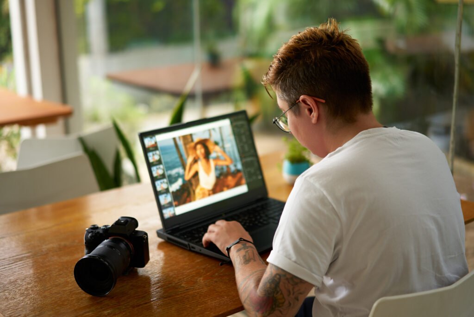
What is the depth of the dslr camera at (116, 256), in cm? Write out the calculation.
Edge pixels: (104, 225), (104, 296)
Real size ≈ 17.4 cm
Size in the image = 296 - 225 = 71 px
Focal length ≈ 520 px
Depth = focal length · real size / size in the image = 520 · 17.4 / 71 = 127.4 cm
